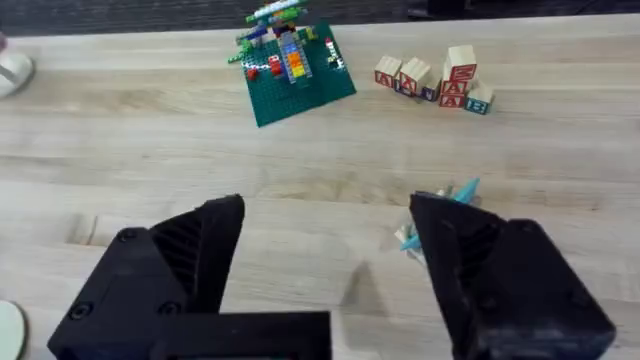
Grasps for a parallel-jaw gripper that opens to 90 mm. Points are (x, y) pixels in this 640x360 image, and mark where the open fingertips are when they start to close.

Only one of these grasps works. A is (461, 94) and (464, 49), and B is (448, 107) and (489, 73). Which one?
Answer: A

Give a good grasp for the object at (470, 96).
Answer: [[433, 67], [484, 77]]

